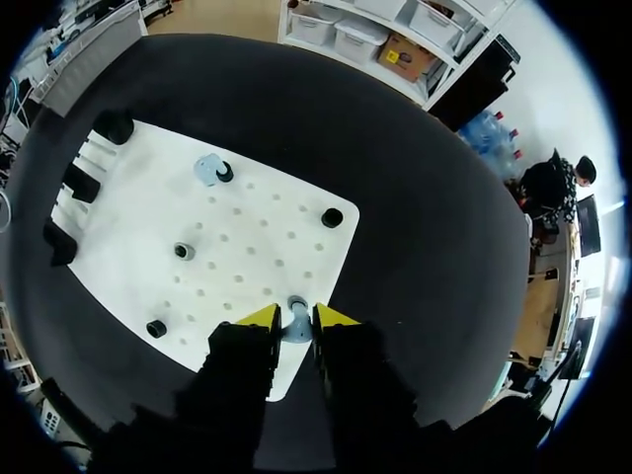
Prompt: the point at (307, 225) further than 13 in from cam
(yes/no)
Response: No.

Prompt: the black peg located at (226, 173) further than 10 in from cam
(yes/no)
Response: No.

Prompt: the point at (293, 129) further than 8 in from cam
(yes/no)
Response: No.

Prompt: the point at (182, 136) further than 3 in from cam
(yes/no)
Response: Yes.

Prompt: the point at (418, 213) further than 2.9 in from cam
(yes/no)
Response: Yes.

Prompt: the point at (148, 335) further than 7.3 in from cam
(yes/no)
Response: No.

